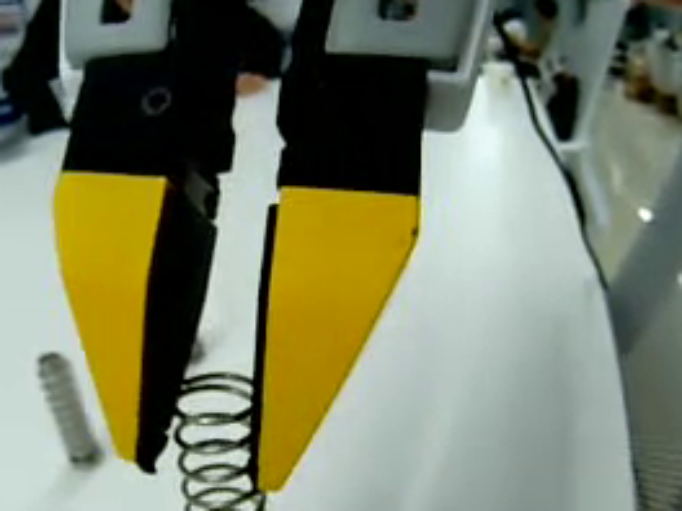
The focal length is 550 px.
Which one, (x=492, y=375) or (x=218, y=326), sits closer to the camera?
(x=492, y=375)

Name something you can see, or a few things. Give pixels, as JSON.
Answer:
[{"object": "spring", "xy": [220, 486]}]

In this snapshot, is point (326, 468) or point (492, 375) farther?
point (492, 375)

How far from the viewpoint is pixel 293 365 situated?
0.076 metres

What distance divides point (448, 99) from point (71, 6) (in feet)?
0.231

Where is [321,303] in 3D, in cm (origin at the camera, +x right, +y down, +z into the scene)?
(-0.3, 0.7, 7.5)

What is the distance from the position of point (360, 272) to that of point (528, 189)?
1.755 feet

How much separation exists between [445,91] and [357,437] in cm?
18.9

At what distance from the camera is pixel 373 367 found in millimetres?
288

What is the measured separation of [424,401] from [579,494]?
92mm

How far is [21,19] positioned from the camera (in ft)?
7.356

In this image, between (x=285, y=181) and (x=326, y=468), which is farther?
(x=326, y=468)

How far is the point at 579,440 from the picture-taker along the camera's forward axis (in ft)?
0.751

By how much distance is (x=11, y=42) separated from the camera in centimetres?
220.7

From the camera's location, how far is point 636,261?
342 millimetres

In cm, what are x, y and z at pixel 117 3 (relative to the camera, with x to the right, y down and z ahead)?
(-3.9, -4.8, 8.8)

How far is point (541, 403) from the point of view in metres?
0.254

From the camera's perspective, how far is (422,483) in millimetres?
211
